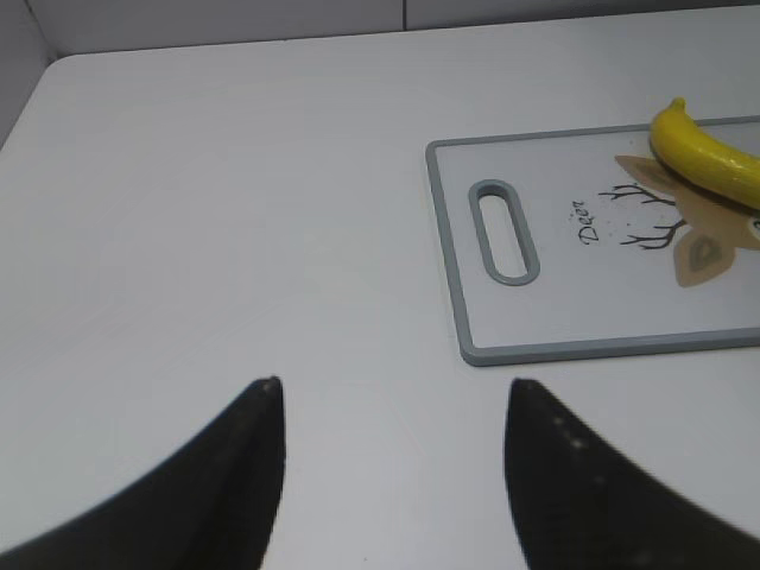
How far apart sideways are the gripper tips and the deer drawing at pixel (724, 226), and in what direction (cm)?
Should be 25.3 cm right.
Please tell me the depth of the deer drawing at pixel (724, 226) as seen from the camera. I need it in cm.
Its depth is about 44.2 cm.
